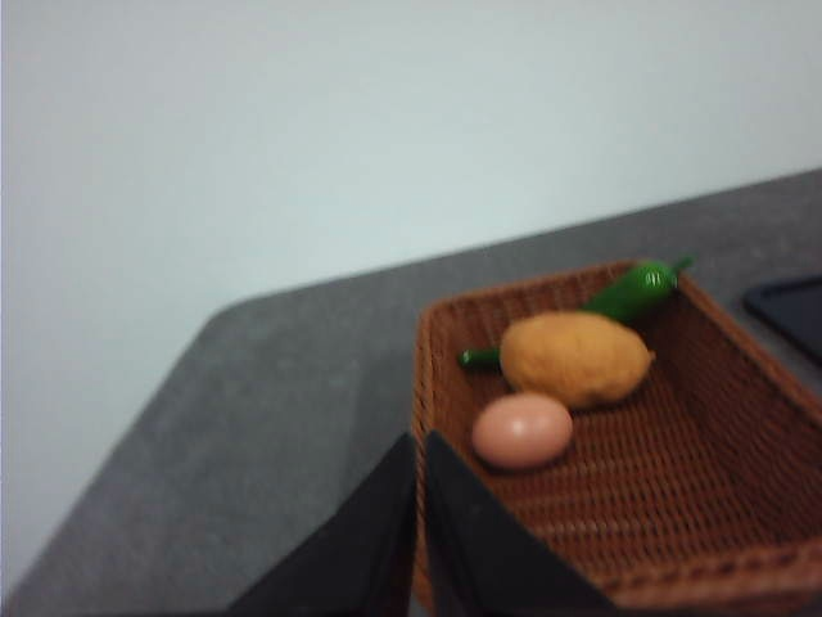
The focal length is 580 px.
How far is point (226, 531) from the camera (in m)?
0.377
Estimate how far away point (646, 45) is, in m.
0.675
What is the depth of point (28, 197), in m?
0.700
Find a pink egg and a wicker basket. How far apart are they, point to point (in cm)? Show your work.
Pink egg: pixel (523, 431), depth ≈ 33.1 cm
Wicker basket: pixel (719, 411), depth ≈ 33.3 cm
Difference in the image plane ≈ 11.2 cm
Depth difference = 33.3 − 33.1 = 0.2 cm
Straight-line distance = √(difference in the image plane² + depth difference²) = √(11.2² + 0.2²) = 11.2 cm
